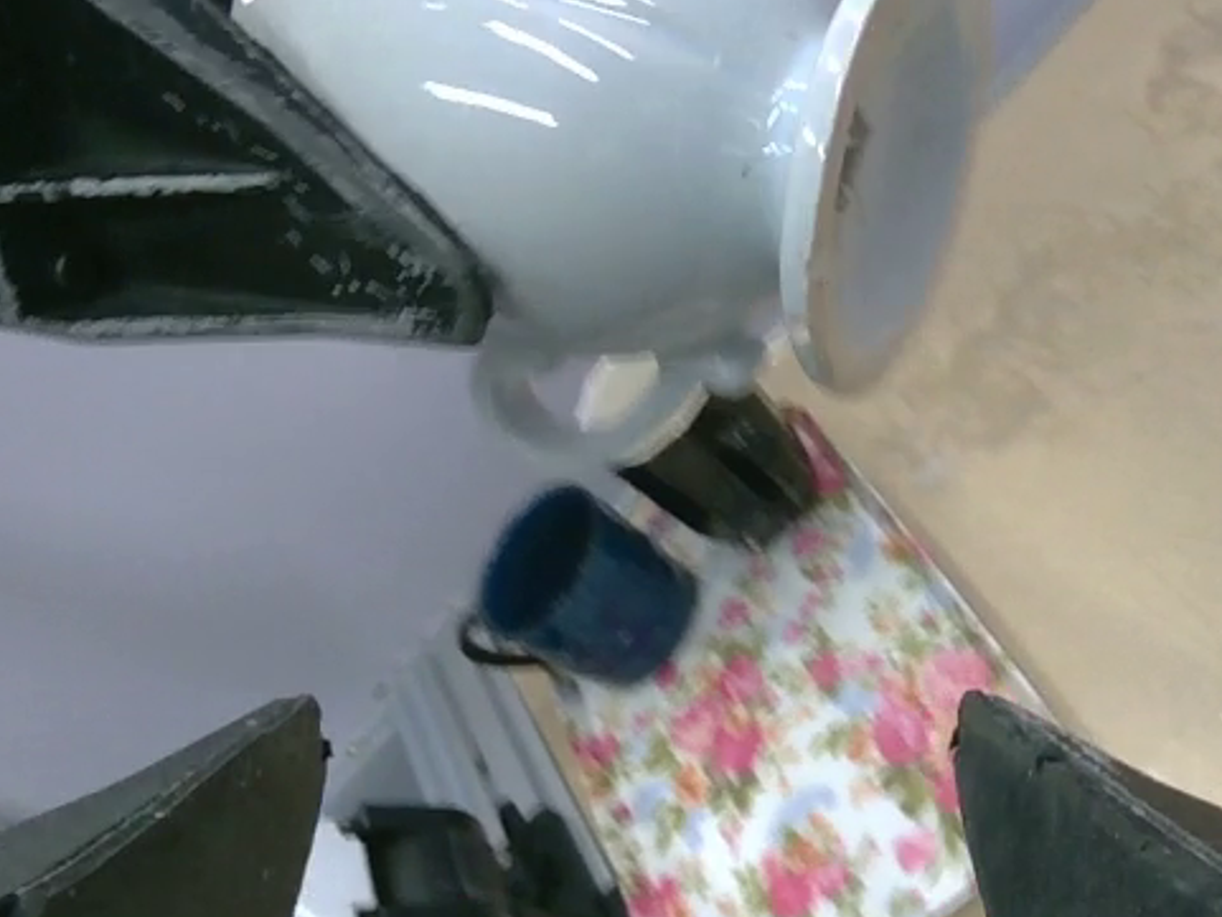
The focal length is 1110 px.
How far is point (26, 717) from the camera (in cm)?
67.3
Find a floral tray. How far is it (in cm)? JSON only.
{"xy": [765, 786], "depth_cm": 52.3}
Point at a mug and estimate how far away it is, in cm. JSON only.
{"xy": [585, 595], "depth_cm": 55.0}
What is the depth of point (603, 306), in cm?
16.7
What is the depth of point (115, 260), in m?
0.181
